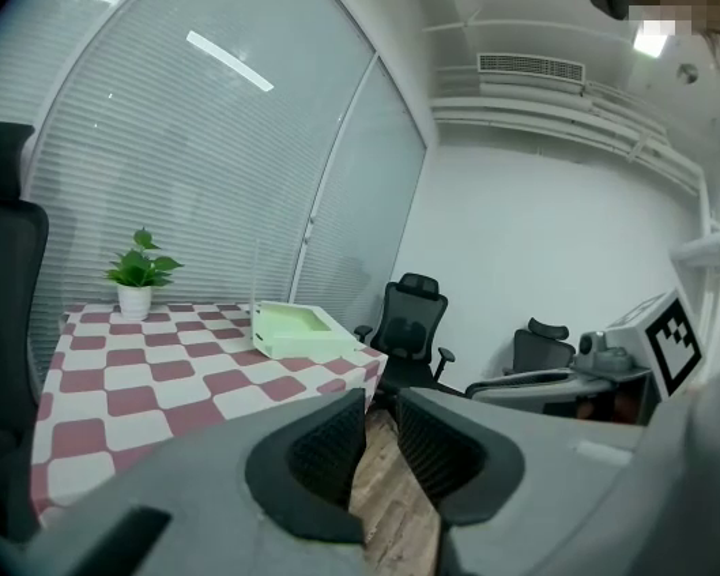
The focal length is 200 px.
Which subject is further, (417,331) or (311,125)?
(417,331)

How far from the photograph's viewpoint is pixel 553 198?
4.531 ft

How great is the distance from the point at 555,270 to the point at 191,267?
2.474 m

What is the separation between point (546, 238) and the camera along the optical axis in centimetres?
141.5

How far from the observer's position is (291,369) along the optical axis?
1.507 feet

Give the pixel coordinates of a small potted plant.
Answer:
(138, 273)

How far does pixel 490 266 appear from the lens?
64.47 inches

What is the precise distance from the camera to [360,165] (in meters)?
1.170

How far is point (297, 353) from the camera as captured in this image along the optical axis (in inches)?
20.56

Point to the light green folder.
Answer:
(304, 330)

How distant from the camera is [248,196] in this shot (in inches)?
29.24

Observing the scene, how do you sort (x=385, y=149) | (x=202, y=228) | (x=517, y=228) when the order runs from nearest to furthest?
1. (x=202, y=228)
2. (x=385, y=149)
3. (x=517, y=228)

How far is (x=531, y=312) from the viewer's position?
146.2cm

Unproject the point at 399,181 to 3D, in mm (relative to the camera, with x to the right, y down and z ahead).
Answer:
(318, -898, 1591)

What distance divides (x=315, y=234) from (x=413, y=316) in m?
0.992

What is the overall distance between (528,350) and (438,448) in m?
1.823

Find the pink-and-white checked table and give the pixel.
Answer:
[150,383]

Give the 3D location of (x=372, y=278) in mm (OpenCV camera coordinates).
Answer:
(100, -80, 1690)

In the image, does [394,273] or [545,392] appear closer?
[545,392]

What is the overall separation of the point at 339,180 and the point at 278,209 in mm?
413
